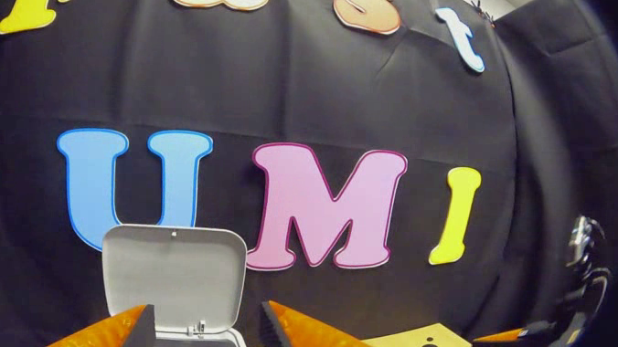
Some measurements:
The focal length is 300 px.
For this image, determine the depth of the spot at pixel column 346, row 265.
About 0.665 m
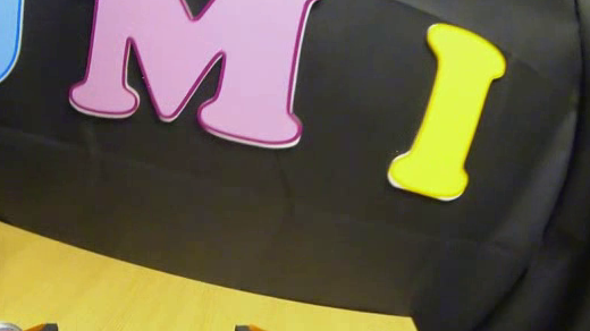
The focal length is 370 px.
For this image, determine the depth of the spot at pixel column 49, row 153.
About 0.523 m
